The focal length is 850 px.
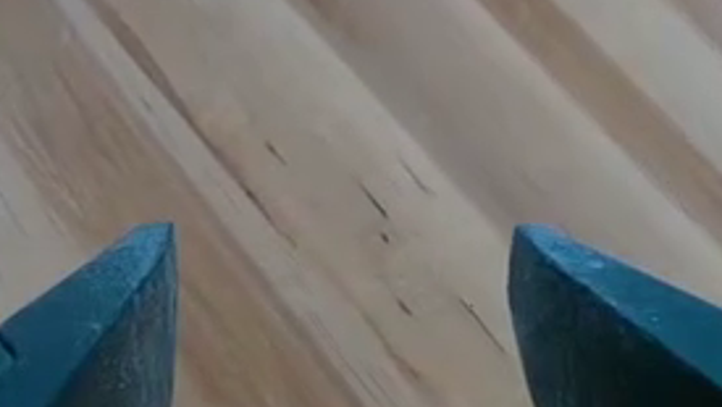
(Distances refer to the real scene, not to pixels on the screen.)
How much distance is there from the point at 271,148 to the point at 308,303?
1.73 inches

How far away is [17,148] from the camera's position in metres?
0.231

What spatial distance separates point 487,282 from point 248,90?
0.085m

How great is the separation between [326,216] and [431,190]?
0.030 metres

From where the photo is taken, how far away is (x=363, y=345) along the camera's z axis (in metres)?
0.232

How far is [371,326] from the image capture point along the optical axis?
23.3 cm

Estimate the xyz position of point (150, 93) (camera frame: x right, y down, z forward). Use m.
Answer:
(-0.061, -0.032, 0.238)

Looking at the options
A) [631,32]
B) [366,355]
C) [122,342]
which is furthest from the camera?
[631,32]

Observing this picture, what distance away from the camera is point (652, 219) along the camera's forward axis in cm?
24.7

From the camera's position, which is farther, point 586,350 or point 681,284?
point 681,284

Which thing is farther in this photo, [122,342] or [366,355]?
[366,355]

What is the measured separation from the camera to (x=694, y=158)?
0.825ft

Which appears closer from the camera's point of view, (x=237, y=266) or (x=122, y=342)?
(x=122, y=342)

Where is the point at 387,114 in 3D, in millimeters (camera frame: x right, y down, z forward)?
(7, -26, 244)

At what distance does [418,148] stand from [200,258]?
6.8 centimetres

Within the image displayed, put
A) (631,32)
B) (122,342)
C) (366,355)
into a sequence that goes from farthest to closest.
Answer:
(631,32) → (366,355) → (122,342)

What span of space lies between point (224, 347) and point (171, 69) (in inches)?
3.13

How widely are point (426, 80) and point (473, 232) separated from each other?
45 mm

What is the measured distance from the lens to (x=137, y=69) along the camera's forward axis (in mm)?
239

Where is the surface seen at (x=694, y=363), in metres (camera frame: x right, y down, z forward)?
(0.027, 0.013, 0.074)

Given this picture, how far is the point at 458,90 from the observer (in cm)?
24.8

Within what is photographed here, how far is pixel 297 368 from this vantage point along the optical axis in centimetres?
22.8

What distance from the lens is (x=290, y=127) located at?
9.47 inches
